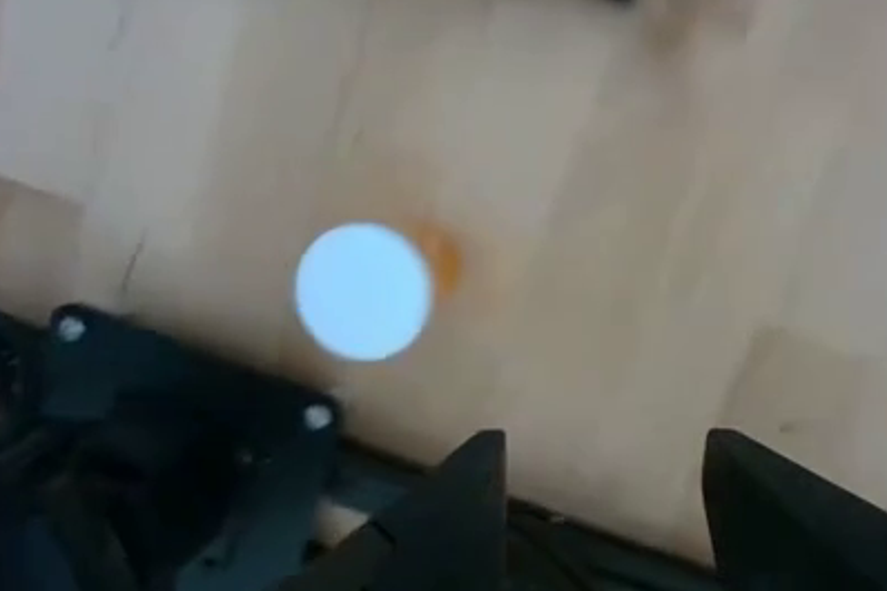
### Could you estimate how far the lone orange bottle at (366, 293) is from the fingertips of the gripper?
Around 5.6 in.

